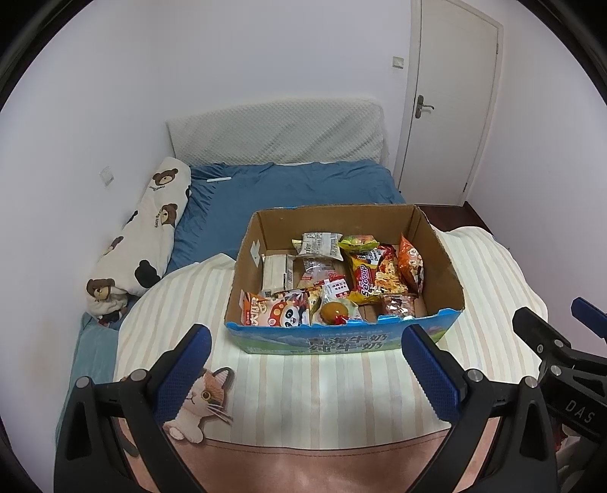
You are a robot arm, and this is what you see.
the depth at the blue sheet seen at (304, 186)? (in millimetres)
approx. 1279 millimetres
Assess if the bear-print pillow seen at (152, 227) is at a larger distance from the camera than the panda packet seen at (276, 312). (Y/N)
Y
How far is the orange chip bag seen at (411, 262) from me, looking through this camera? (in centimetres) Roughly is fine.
approx. 37 centimetres
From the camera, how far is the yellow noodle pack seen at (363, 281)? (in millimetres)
approx. 379 millimetres
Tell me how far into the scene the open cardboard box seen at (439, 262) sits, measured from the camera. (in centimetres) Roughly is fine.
approx. 34 centimetres
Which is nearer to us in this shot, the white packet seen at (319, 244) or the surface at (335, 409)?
the surface at (335, 409)
